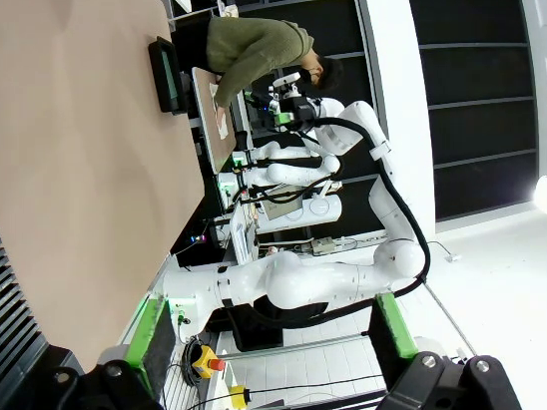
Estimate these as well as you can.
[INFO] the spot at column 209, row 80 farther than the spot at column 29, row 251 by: 6.1 ft.
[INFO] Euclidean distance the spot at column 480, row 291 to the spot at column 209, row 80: 11.5 ft.
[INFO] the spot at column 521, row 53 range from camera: 14.0 ft.
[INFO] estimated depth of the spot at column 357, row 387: 9.1 ft.
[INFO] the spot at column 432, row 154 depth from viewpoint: 15.6 ft.
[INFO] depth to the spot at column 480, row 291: 11.5 ft.
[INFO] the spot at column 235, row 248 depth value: 7.2 ft.
